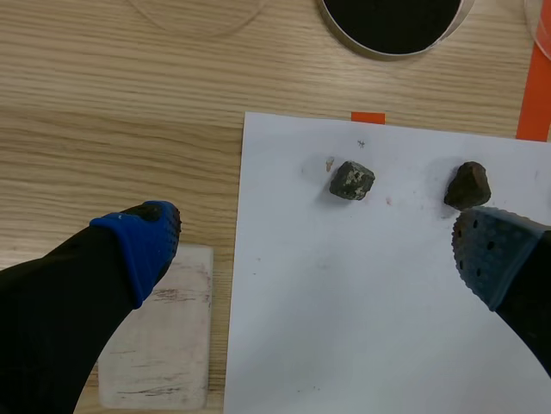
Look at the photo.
[request] Estimate how far from the lens the spot at (81, 245) is.
[reply] It's 7.7 cm away.
[request] How far away does the spot at (521, 17) sit from the point where this was shot?
[reply] Depth: 19.1 cm.
[request] For this image, determine the depth of the spot at (68, 111).
[reply] It's 18.2 cm away.
[request] Of the spot at (133, 144) and the spot at (3, 279), which one is farther from the camera?
[reply] I'd go with the spot at (133, 144).
